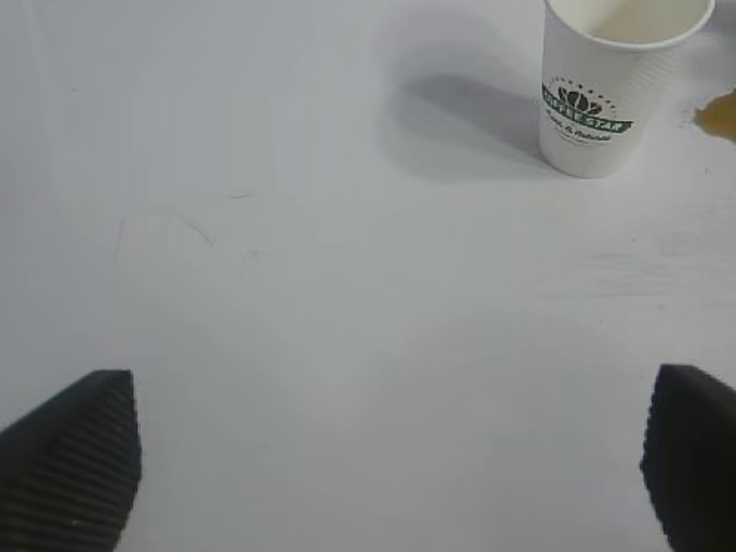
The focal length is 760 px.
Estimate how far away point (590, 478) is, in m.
0.375
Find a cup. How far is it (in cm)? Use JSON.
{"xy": [625, 0], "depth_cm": 45.0}
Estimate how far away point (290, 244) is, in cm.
45.8
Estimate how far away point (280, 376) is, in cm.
41.0
